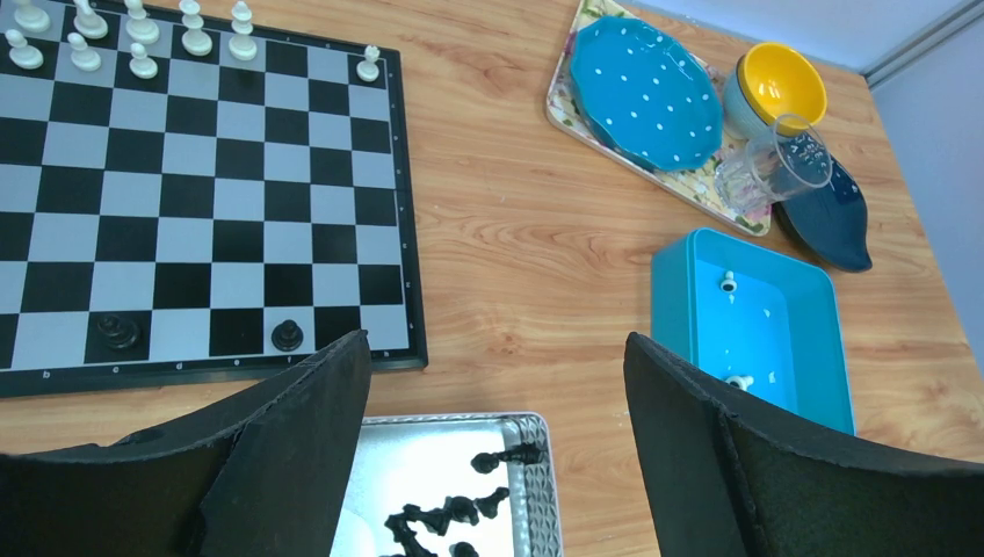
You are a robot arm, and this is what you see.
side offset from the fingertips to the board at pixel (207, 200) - 20.1 cm left
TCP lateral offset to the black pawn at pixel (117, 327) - 22.5 cm left
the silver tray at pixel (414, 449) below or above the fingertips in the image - below
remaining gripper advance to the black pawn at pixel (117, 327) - 8.2 cm
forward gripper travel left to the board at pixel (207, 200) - 17.8 cm
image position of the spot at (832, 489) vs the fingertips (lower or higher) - lower
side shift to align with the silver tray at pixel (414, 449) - 6.0 cm left
